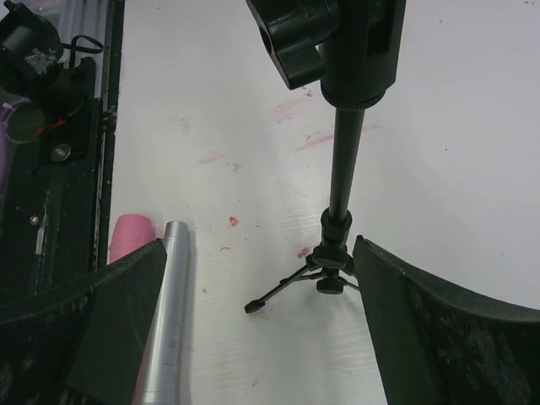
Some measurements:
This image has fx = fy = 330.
Input: Say whether point (121, 72) is located less than 10in from the camera that shot this. Write 1 for yes and 0 for no.
Output: 0
Input: In terms of distance from the camera, does point (245, 200) exceed point (363, 253)? Write 1 for yes and 0 for no.
Output: 1
Input: Could you check which is nearer to the camera, point (510, 296) or point (182, 147)?
Output: point (510, 296)
Input: How far away does point (181, 272) sit from the point where this was shot? [inches] Roughly is fine.
Output: 14
Input: What's the camera depth reading for point (213, 129)? [inches] Roughly is fine.
Output: 18
